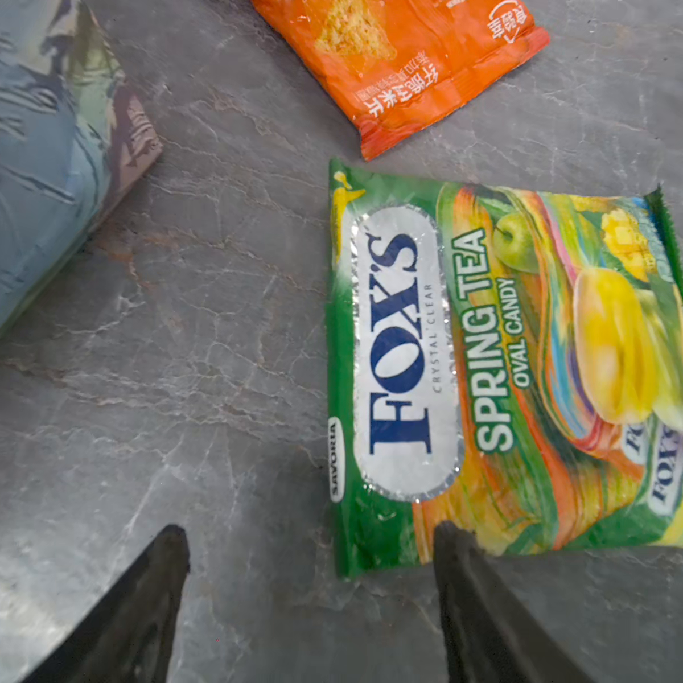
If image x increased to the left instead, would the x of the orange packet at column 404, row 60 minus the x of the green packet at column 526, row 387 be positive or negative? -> positive
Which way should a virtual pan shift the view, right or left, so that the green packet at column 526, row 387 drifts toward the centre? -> right
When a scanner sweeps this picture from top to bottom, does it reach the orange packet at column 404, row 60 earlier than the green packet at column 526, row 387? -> yes
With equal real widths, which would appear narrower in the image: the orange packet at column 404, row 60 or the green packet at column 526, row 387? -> the orange packet
